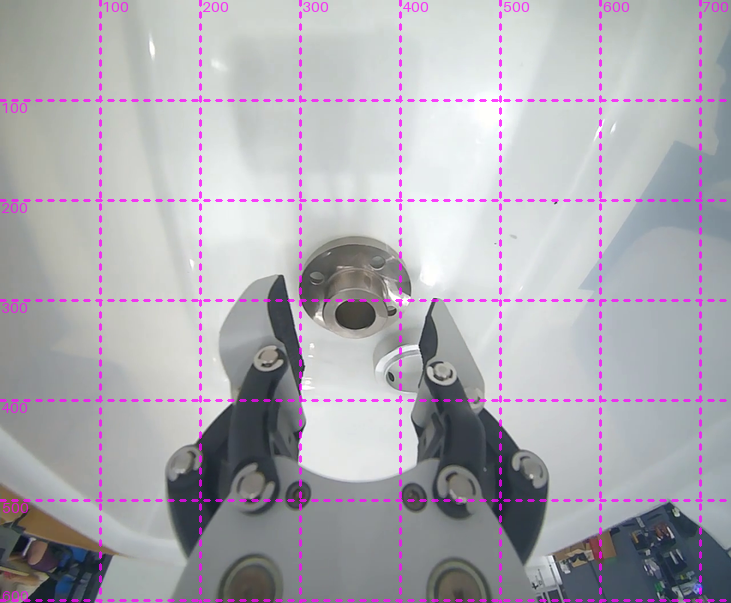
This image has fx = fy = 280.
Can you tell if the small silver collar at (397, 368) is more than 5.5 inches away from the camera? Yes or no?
yes
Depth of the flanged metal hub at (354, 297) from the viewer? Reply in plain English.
The scene depth at the flanged metal hub at (354, 297) is 4.8 inches.
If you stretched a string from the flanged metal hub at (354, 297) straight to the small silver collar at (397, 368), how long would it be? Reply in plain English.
The estimated distance from the small silver collar at (397, 368) to the flanged metal hub at (354, 297) is 2.9 inches.
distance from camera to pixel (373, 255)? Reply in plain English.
From where the picture was taken, pixel (373, 255) is about 4.9 inches away.
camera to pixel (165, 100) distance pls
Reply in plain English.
The camera's distance to pixel (165, 100) comes out to 3.7 inches.
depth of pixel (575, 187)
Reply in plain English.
The camera's distance to pixel (575, 187) comes out to 4.5 inches.
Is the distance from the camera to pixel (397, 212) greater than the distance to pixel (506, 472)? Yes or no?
yes
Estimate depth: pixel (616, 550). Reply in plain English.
Pixel (616, 550) sits 90.7 inches from the camera.
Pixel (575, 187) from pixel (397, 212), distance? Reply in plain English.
Straight-line distance, pixel (575, 187) to pixel (397, 212): 3.1 inches.
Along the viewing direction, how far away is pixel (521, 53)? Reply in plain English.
From where the picture was taken, pixel (521, 53) is about 3.4 inches away.
